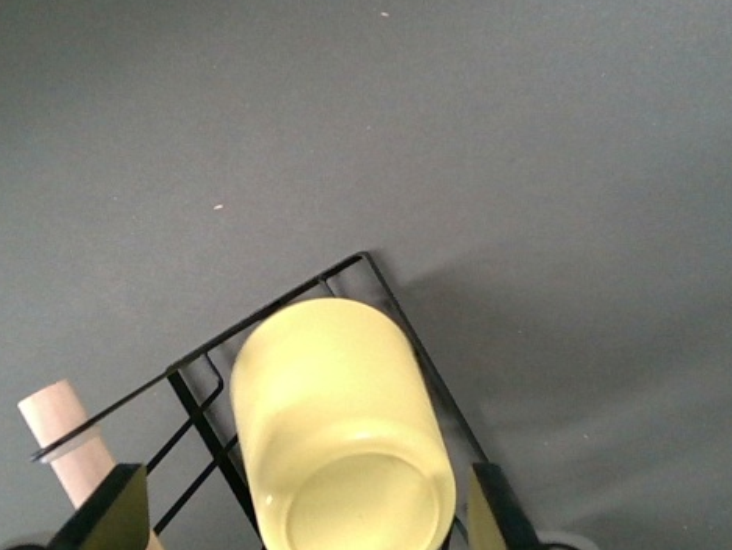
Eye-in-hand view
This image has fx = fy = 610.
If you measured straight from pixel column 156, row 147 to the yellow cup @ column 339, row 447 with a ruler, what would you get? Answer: About 22.5 cm, straight-line.
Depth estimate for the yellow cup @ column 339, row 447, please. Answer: 16.6 cm.
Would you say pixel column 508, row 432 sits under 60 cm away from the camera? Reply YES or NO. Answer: YES
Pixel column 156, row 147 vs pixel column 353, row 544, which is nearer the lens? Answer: I'd say pixel column 353, row 544.
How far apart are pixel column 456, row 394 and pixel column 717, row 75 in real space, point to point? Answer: About 19.4 cm apart.
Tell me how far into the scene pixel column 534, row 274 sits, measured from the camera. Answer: The depth is 30.5 cm.
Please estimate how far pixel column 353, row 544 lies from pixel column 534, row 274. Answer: roughly 17.5 cm
